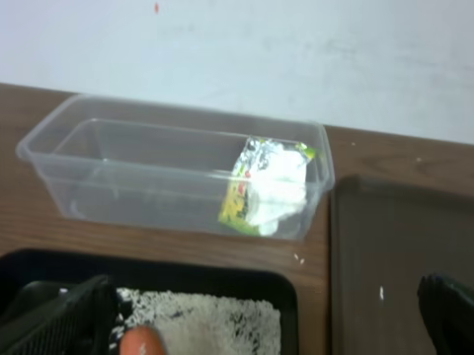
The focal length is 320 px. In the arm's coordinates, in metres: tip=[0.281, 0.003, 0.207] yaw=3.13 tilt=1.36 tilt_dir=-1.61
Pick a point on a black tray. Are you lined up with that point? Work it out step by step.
Black tray: pixel (21, 281)
Going straight down, the gripper lands: below the picture
Error right in the picture ≈ -0.205 m
Error up in the picture ≈ 0.117 m
Picture right, in the arm's axes = (cos(yaw), sin(yaw)) = (cos(3.13), sin(3.13)) = (-1.000, 0.012)
Picture up, in the arm's axes = (-sin(yaw), cos(yaw)) = (-0.012, -1.000)
Move = error right × picture right + error up × picture up = -0.205 × (-1.000, 0.012) + 0.117 × (-0.012, -1.000) = (0.204, -0.119) m
New position = tip + move = (0.281, 0.003) + (0.204, -0.119) = (0.485, -0.116) m
Distance to move = √(0.204² + (-0.119)²) = 0.236 m
Lined up (within 0.02 m)? 0.236 ≥ 0.02, so no
